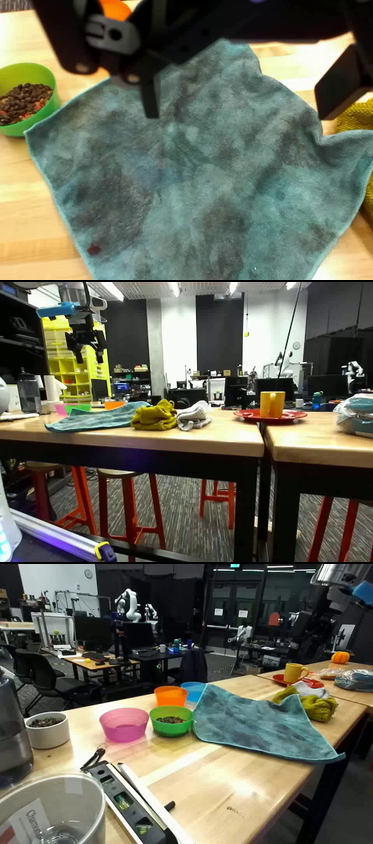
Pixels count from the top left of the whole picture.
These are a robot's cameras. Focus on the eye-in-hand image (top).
<question>If I drew a straight line from the spot at x=120, y=217 to the spot at x=127, y=247, how long would it be (centimeters)?</question>
<answer>3.2 cm</answer>
<question>Work out how far the spot at x=181, y=150 is from the camera's viewpoint. In centimeters, please.</question>
<answer>33.7 cm</answer>
<question>Depth of the spot at x=191, y=97 from the viewer (centimeters)?</question>
<answer>36.6 cm</answer>
<question>How far into the scene is the spot at x=120, y=217, counting from the camera (centimeters)?</question>
<answer>30.1 cm</answer>
<question>Which is the far one, the spot at x=127, y=247 or the spot at x=251, y=150?</question>
<answer>The spot at x=251, y=150</answer>
<question>Could you estimate how far the spot at x=243, y=144 is from the camera (centimeters)?</question>
<answer>33.8 cm</answer>
